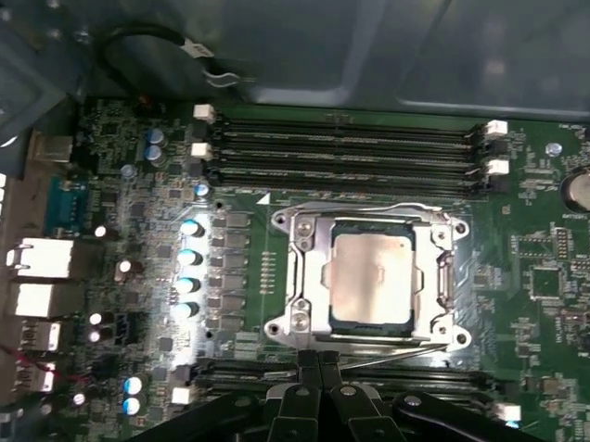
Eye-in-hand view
depth reading for the silvery cpu cover at pixel column 437, row 276 (mm) = 182
depth reading for the green motherboard at pixel column 557, row 269 (mm) = 190
depth reading for the thin locking lever at pixel column 393, row 358 (mm) = 180
depth reading for point column 113, row 94 (mm) = 198
depth reading for point column 446, row 42 (mm) = 146
depth reading for point column 458, row 74 (mm) = 168
point column 293, row 32 distance from viewpoint (mm) = 150
measured depth of point column 92, row 349 (mm) = 179
